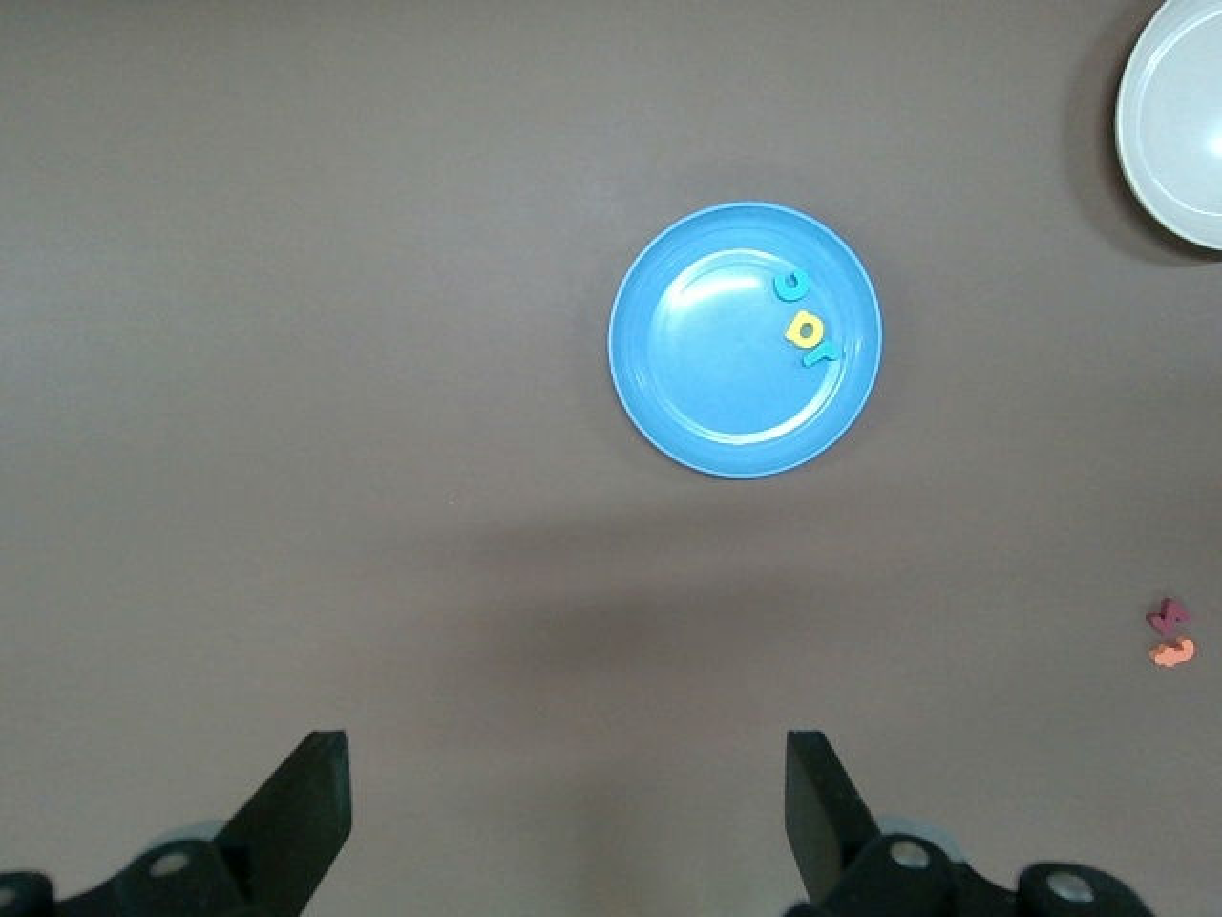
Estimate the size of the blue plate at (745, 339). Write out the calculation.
Actual size ≈ 19.7 cm
Opposite edges: (745, 203), (745, 476)
Size in the image = 476 - 203 = 273 px
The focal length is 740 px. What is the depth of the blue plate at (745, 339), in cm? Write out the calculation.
Depth = focal length × actual size / size in the image = 740 × 19.7 / 273 = 53.4 cm
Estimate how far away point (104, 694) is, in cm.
61.8
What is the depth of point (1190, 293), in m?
0.55
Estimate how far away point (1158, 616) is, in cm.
58.3
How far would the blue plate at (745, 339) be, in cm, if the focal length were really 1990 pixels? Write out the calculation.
Depth = focal length × actual size / size in the image = 1990 × 19.7 / 273 = 143.6 cm
